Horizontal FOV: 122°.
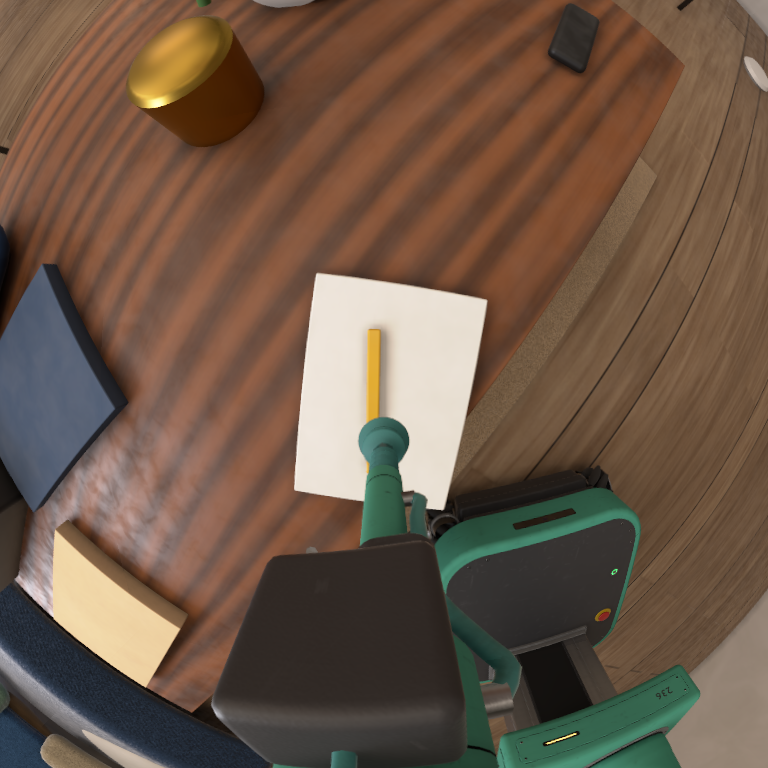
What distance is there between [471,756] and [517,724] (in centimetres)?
84.3

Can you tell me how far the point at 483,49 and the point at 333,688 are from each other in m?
0.485

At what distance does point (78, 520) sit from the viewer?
1.281ft

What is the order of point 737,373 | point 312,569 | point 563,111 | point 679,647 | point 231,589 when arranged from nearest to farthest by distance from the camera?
point 312,569 → point 563,111 → point 231,589 → point 737,373 → point 679,647

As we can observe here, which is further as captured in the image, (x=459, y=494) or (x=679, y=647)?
(x=679, y=647)

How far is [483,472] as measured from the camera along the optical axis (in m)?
0.866

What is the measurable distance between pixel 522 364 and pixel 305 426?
609 mm

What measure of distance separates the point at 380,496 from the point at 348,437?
20.6 cm

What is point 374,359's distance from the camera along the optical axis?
322mm

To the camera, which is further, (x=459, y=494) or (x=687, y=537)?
(x=687, y=537)

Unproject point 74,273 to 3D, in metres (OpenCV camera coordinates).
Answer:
(-0.383, -0.137, 0.316)

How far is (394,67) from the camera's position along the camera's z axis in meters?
0.276

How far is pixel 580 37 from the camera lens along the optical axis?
0.240 m

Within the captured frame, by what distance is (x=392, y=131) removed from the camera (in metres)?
0.294

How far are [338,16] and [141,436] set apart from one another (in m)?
0.547

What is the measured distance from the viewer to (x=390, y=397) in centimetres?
33.7

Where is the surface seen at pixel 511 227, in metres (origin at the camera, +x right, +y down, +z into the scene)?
(0.124, -0.153, 0.315)

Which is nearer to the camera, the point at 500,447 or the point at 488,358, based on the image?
the point at 488,358

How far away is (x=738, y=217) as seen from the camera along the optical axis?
2.301ft

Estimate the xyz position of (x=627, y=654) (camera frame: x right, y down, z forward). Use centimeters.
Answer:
(117.1, 130.1, 110.3)

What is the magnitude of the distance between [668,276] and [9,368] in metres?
1.423

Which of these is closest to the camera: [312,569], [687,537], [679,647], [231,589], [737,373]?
[312,569]

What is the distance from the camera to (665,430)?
0.851 meters
